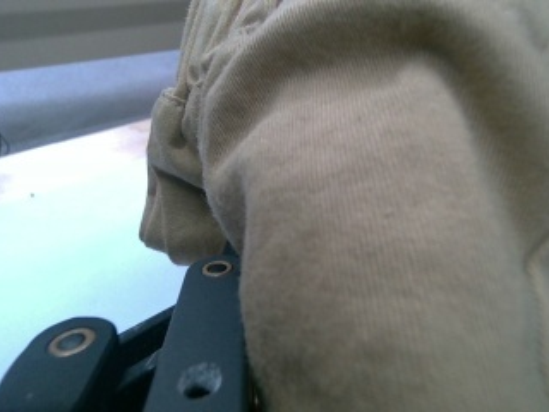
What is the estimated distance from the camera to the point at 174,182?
110mm

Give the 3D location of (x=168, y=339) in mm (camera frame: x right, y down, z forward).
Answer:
(-18, 23, 67)

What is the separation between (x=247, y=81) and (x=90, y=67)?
236.4 cm

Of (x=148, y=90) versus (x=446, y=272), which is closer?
(x=446, y=272)

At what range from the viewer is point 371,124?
58 millimetres

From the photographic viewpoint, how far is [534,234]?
5.6cm

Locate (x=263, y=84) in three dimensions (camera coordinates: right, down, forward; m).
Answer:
(-0.002, -0.022, 0.068)

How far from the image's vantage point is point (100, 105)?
1799mm

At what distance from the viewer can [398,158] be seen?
0.181 feet

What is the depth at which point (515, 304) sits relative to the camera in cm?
5.1

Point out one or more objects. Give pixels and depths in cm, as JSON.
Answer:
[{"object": "tan knit", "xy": [402, 213], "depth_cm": 5.3}]

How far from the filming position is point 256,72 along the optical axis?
6.8 centimetres

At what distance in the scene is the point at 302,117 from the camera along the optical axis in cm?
6.3

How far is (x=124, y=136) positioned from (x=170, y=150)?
1.214 ft

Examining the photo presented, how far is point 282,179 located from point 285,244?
0.010 metres

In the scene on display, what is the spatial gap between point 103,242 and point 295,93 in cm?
26.8

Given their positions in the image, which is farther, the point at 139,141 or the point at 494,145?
the point at 139,141

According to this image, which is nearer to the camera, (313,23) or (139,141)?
(313,23)
